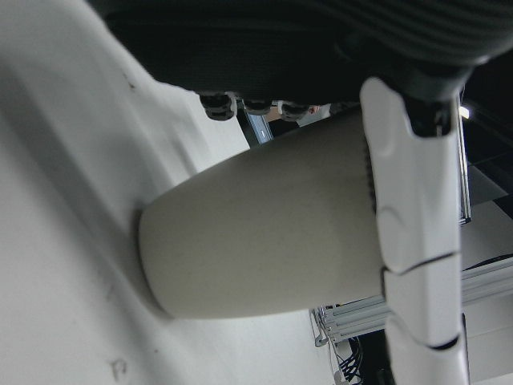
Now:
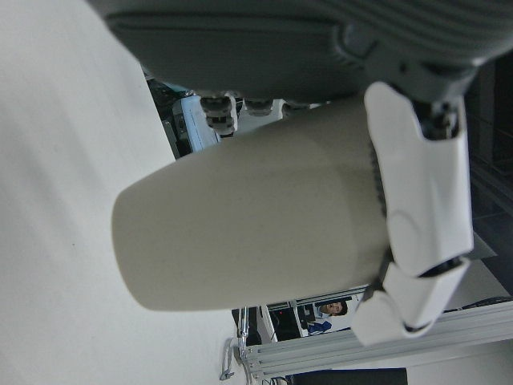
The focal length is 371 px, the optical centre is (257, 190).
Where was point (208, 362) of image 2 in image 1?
[306, 331]
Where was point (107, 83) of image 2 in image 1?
hidden
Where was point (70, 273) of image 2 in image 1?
hidden
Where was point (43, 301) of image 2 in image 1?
hidden
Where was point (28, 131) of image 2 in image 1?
[157, 104]
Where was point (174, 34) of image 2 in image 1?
on the gripper
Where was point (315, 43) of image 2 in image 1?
on the gripper
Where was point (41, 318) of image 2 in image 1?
hidden
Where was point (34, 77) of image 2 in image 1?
hidden
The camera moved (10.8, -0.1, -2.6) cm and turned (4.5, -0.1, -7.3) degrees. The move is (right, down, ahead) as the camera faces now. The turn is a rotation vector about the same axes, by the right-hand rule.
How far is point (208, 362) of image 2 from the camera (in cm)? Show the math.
In image 1: (306, 331)
Lens distortion: small
Corrected for the turn = (306, 331) rotated by (-4.5, 0.1, 7.3) degrees = (288, 371)
Parallax in x = 288 − 208 = 80 px
Pixels from centre = 288 − 257 = 31 px
Depth = (focal length × move right − pixels from centre × move ahead) ÷ parallax = (371 × 10.8 − 31 × (-2.6)) ÷ 80 = (4006.8 − (-80.6)) ÷ 80 = 4087.4 ÷ 80 = 51.1 cm
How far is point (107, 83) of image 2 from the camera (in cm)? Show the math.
In image 1: hidden, so can't triangulate
Depth by eye ≈ 40.2 cm
